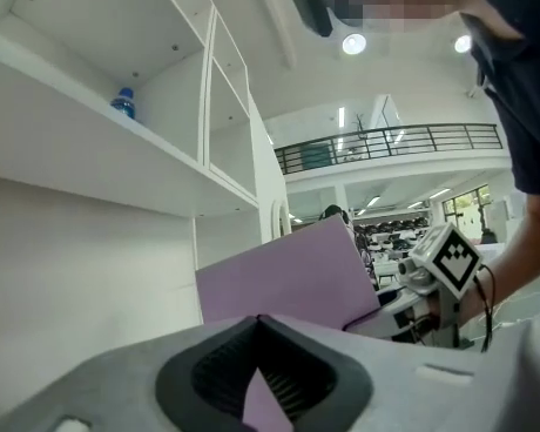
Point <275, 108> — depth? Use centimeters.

~432 centimeters.

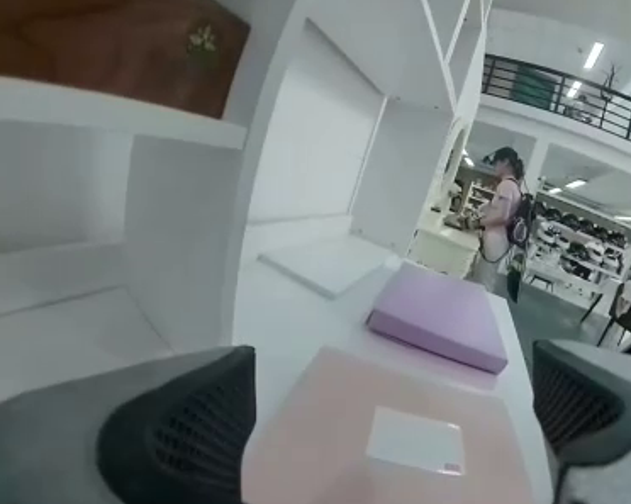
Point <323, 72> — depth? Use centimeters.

~52 centimeters.

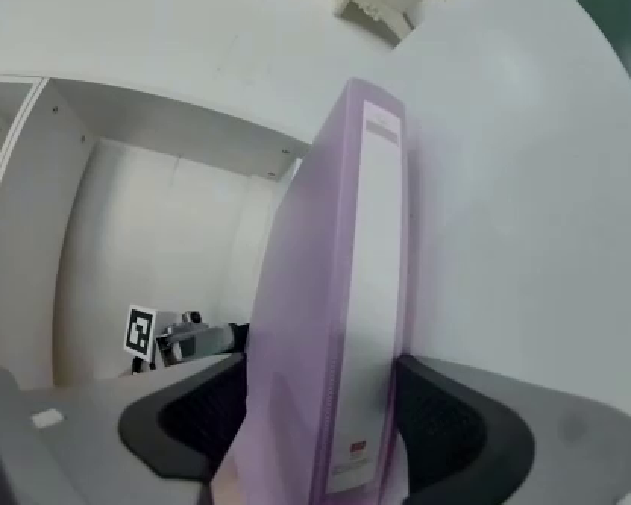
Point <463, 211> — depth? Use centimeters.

~9 centimeters.

